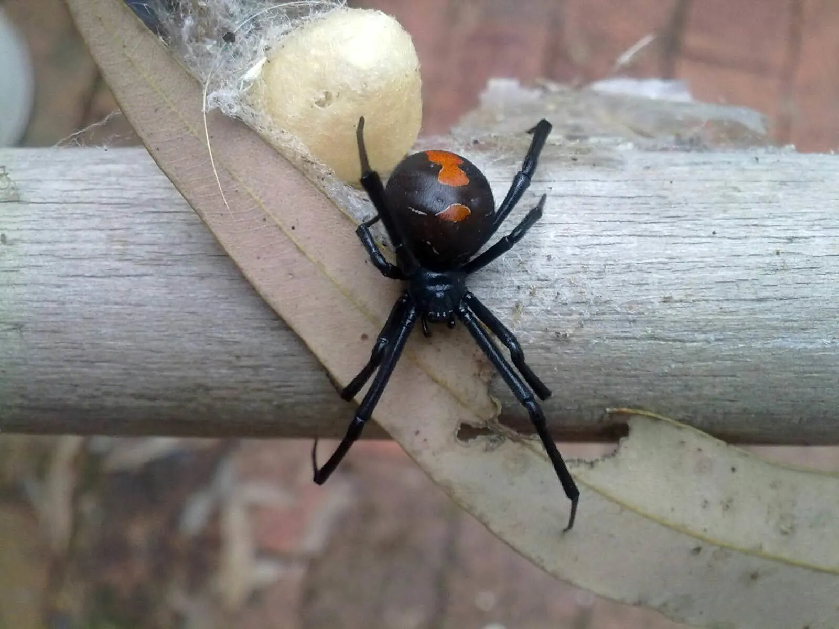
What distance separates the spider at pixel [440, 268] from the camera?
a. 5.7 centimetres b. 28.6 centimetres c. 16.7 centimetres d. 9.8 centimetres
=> d
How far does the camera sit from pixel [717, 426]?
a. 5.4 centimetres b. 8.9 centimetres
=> b
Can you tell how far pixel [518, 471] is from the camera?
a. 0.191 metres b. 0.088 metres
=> b
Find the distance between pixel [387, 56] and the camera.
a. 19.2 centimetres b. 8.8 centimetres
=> b
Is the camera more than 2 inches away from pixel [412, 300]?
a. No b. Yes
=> b
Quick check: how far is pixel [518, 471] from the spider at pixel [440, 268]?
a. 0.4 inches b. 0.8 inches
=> b
